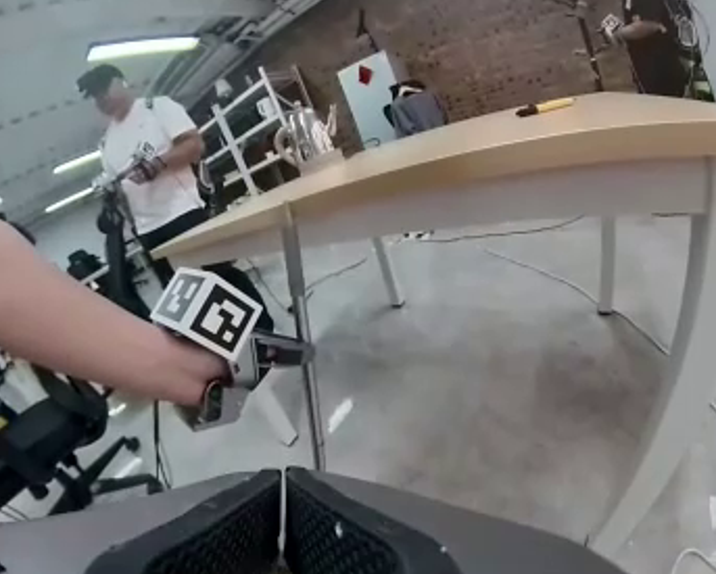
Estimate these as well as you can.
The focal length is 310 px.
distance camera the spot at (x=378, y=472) 73.1 centimetres
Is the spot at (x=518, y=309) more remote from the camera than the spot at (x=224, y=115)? no
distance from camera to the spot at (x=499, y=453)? 69.9 centimetres
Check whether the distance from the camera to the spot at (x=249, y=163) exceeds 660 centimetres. no
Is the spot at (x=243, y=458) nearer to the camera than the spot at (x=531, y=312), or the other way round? the spot at (x=243, y=458)
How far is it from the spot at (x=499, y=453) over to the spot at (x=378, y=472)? 29.8 centimetres
